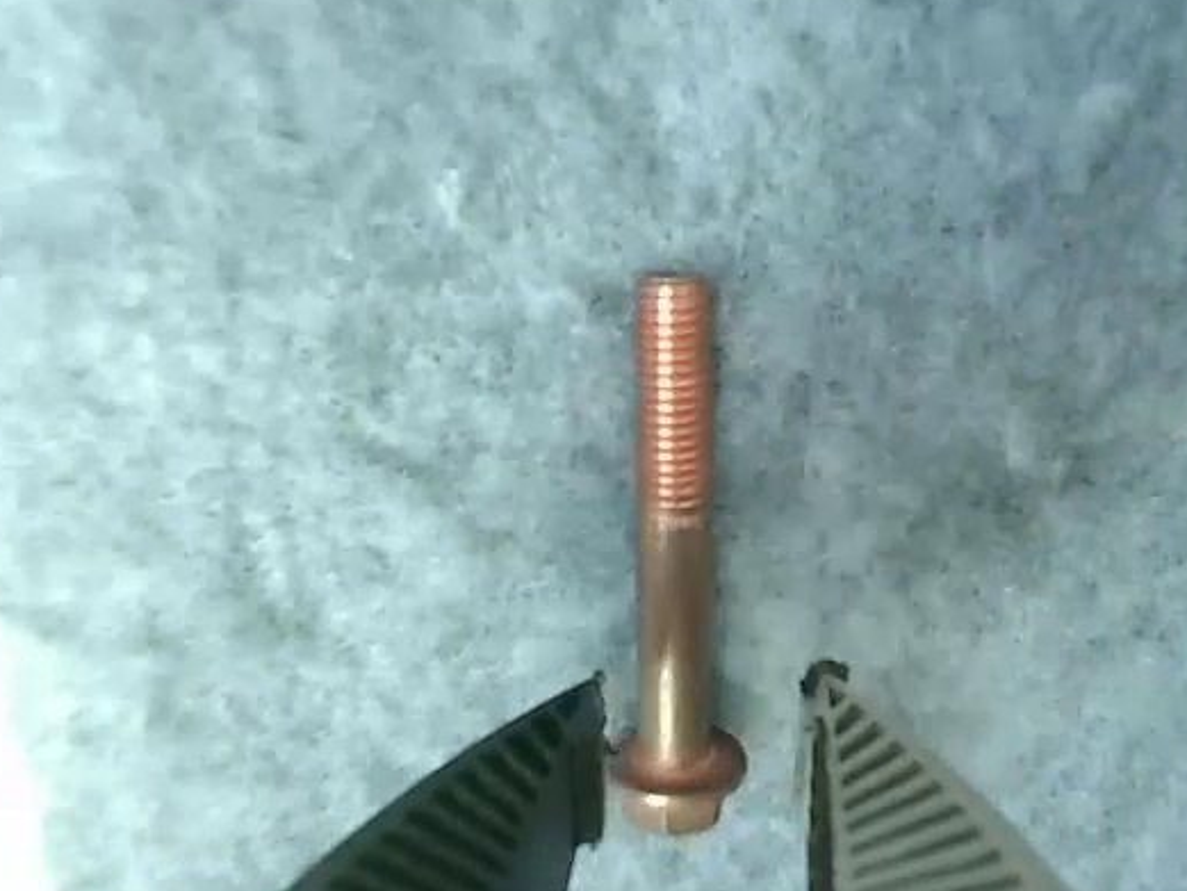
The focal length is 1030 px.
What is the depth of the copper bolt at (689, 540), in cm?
13.7
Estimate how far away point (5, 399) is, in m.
0.118
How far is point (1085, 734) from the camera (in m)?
0.166
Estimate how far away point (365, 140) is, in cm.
11.0
